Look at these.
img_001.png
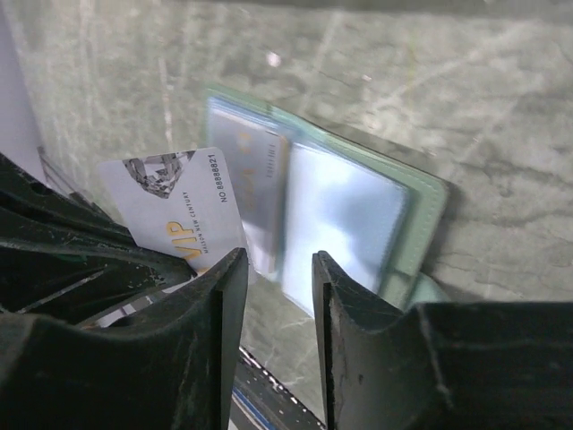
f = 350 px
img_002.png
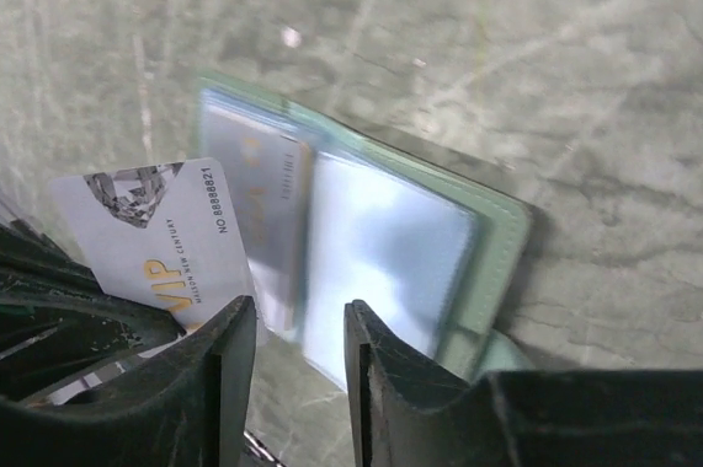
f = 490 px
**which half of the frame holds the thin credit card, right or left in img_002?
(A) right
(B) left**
(B) left

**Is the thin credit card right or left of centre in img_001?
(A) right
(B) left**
(B) left

